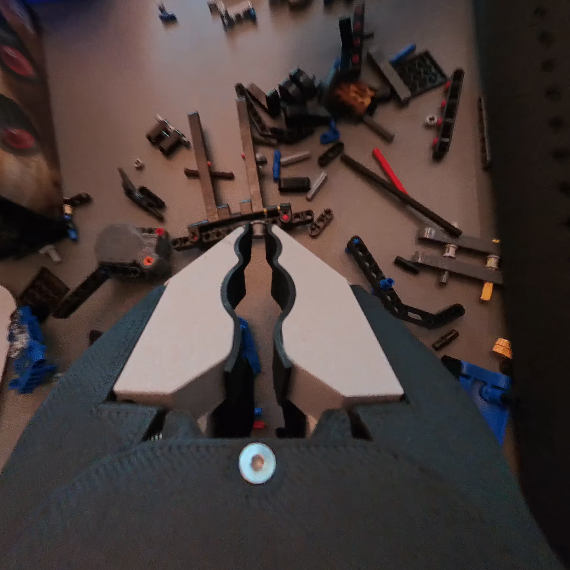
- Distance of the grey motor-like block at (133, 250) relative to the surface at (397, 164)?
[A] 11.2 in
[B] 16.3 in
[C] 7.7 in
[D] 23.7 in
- C
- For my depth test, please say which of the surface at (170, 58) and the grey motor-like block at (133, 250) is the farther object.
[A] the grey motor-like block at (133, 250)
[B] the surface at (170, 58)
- B
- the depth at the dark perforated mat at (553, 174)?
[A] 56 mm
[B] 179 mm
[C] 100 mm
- B
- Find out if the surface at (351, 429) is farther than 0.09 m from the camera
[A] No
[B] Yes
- A
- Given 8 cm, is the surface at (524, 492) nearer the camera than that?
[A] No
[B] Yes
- A
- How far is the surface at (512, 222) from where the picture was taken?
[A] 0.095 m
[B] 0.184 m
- B
